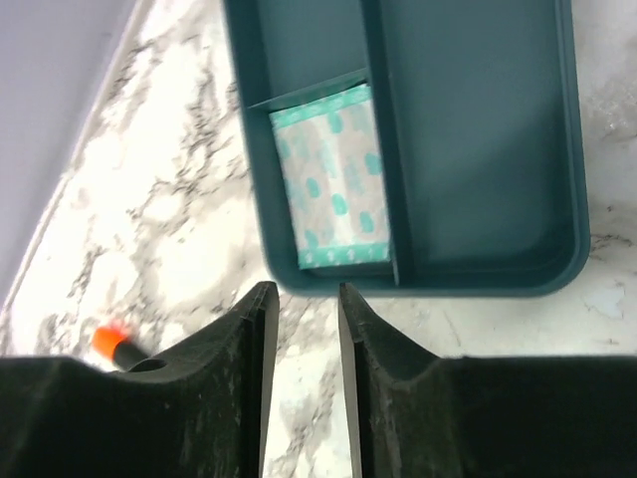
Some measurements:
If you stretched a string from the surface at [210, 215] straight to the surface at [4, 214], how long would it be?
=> 27.8 centimetres
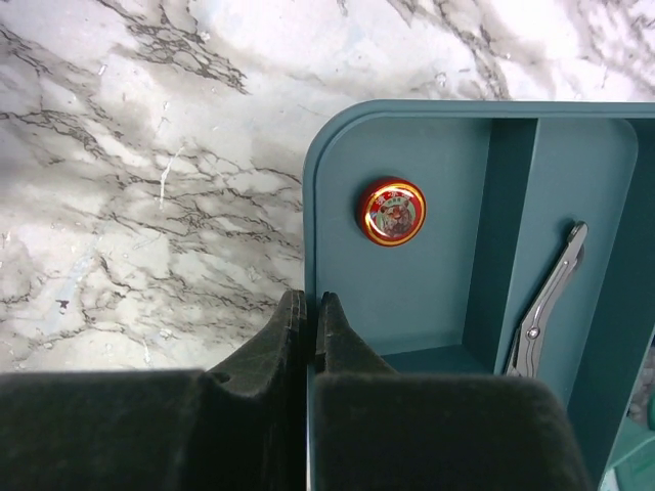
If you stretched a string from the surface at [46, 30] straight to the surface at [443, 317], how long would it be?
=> 24.9 centimetres
